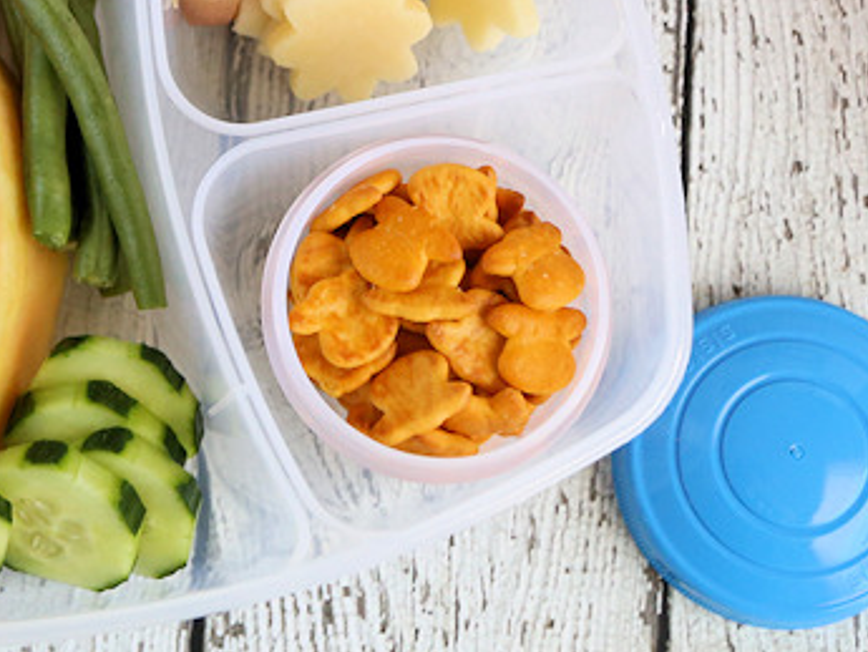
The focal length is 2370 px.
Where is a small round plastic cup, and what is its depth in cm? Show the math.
Position in the image: (333, 411)
Endpoints: (350, 154), (517, 466)
Apparent span = sqrt((517 - 350)^2 + (466 - 154)^2) = 354 px
True span ≈ 7.0 cm
Depth = focal length * true span / apparent span = 2370 * 7.0 / 354 = 46.9 cm
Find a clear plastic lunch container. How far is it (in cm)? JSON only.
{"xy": [167, 109], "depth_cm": 47.7}
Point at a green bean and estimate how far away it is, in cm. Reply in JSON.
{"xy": [76, 86], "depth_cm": 46.3}
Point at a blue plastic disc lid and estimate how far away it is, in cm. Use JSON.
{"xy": [788, 466], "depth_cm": 48.9}
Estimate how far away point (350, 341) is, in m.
0.46
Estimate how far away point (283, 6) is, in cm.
47.4
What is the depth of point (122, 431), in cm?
44.5
